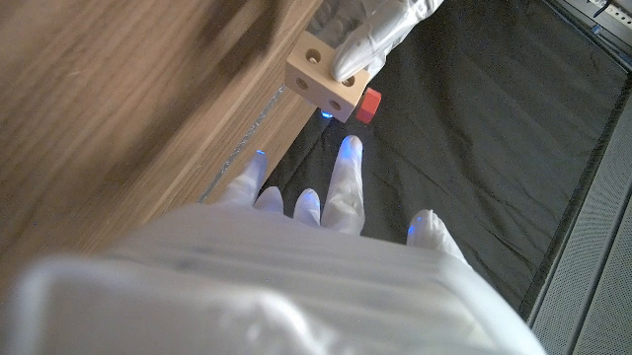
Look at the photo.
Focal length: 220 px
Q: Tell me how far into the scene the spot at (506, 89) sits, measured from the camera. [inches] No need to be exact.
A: Depth: 29 in.
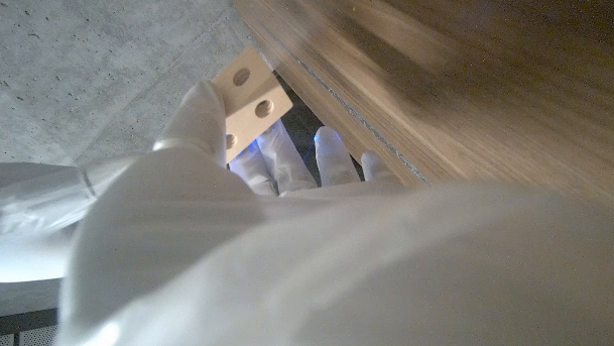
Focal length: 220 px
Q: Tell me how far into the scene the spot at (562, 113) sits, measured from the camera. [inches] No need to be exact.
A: Depth: 4 in.
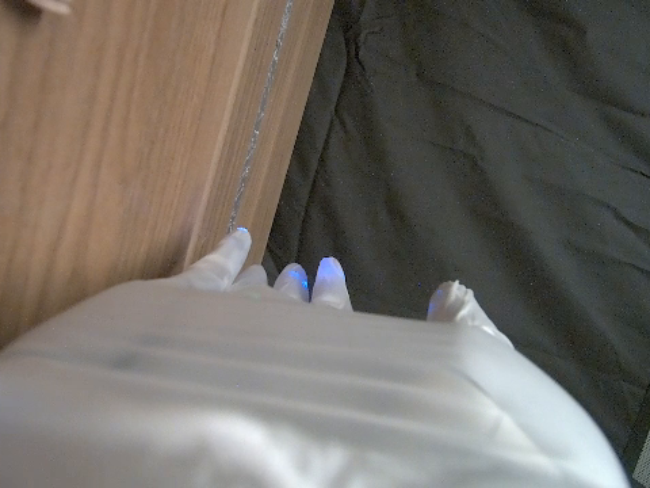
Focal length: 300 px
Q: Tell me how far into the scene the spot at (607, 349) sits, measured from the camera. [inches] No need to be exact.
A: Depth: 24 in.
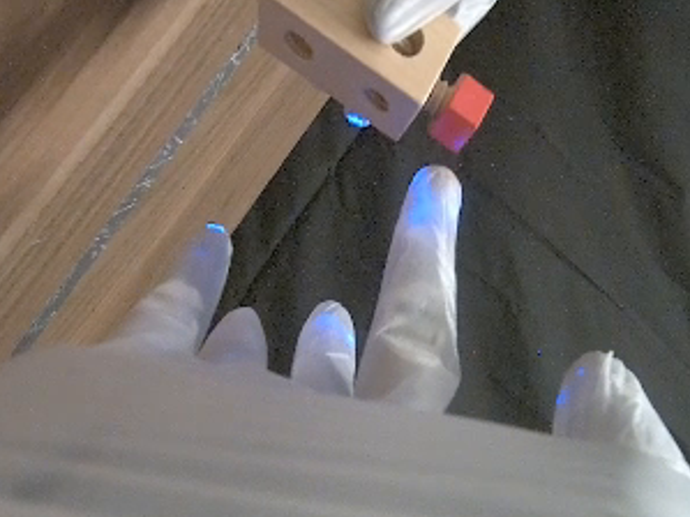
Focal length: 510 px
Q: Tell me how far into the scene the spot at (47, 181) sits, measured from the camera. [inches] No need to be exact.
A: Depth: 10 in.
